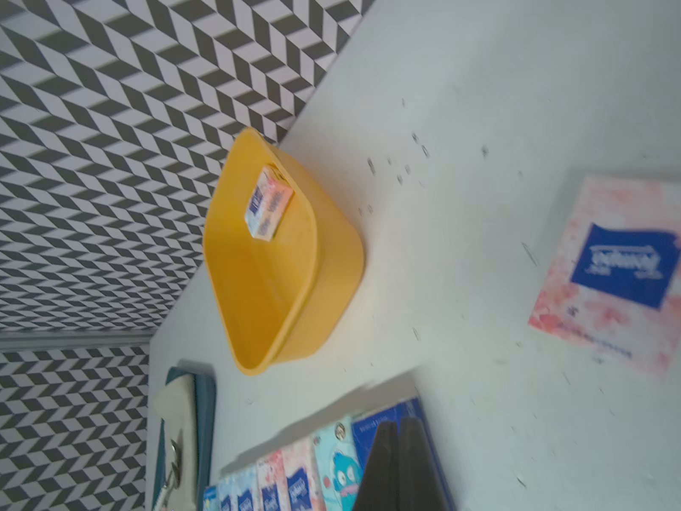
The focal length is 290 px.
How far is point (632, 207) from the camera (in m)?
0.142
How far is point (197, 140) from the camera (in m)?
0.389
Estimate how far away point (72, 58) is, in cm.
28.4
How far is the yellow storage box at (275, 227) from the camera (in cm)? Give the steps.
True size ~ 23.8 cm
Edge pixels: (246, 129), (313, 353)
Apparent size = sqrt((313 - 246)**2 + (353 - 129)**2) = 234 px
Distance from the camera = focal length * true size / apparent size = 290 * 23.8 / 234 = 29.5 cm
